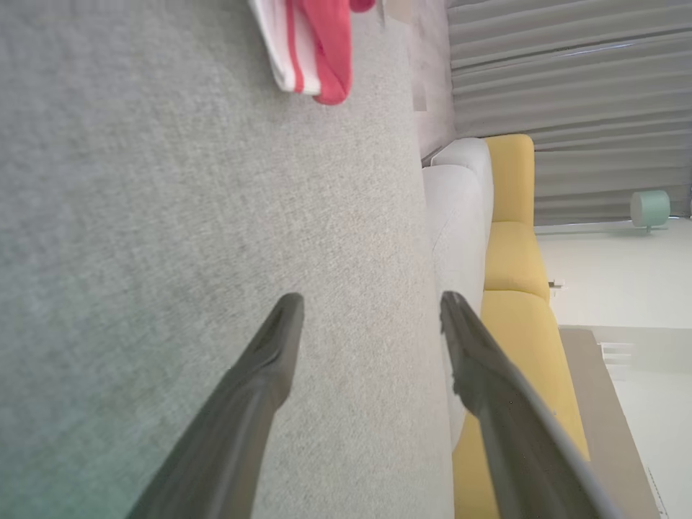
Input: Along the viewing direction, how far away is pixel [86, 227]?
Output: approximately 0.084 metres
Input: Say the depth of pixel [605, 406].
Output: approximately 1.262 metres
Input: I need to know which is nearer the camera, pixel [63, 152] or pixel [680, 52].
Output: pixel [63, 152]
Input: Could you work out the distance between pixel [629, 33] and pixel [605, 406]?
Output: approximately 3.108 metres
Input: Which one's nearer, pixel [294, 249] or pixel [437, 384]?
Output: pixel [294, 249]
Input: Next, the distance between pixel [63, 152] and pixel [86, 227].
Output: approximately 0.017 metres
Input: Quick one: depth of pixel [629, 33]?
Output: approximately 2.695 metres
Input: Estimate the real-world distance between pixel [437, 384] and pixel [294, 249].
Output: approximately 0.290 metres
